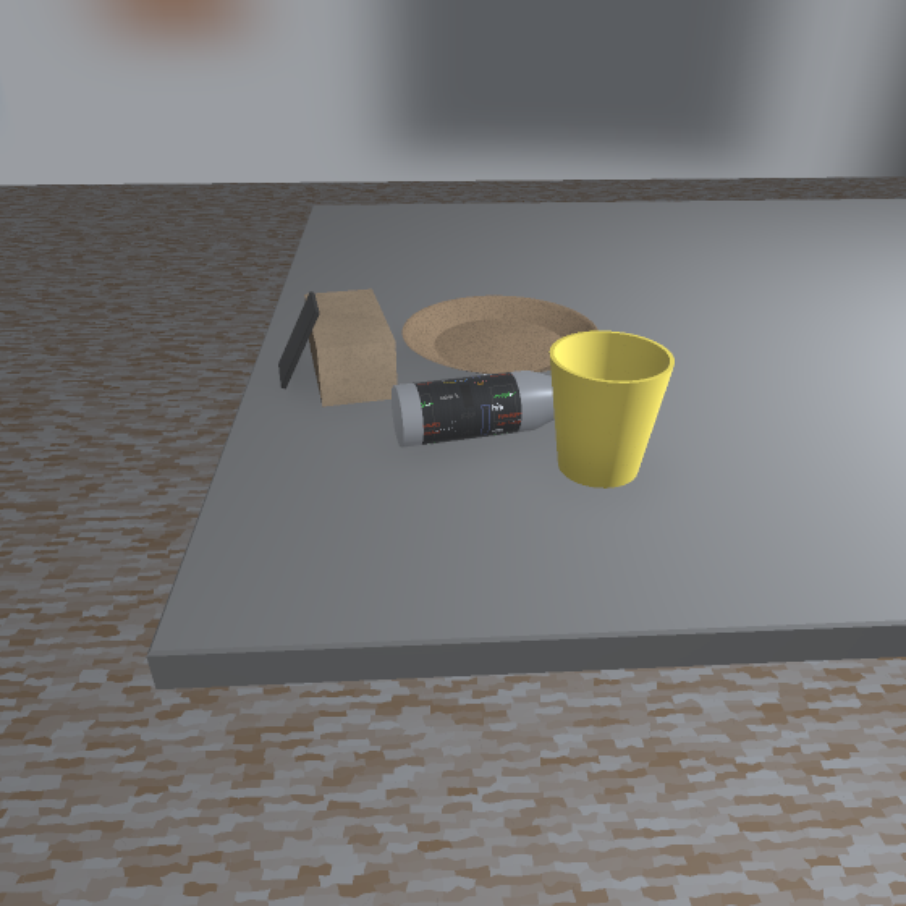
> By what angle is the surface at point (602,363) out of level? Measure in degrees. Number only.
82
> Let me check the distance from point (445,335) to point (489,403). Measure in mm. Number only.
212
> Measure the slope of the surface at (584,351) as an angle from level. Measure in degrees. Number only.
82
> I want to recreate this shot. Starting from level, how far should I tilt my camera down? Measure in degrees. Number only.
32
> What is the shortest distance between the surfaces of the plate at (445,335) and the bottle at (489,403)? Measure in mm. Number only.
38
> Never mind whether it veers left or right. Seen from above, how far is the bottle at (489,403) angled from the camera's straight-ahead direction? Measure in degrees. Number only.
75
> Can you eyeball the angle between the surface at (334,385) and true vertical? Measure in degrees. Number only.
0
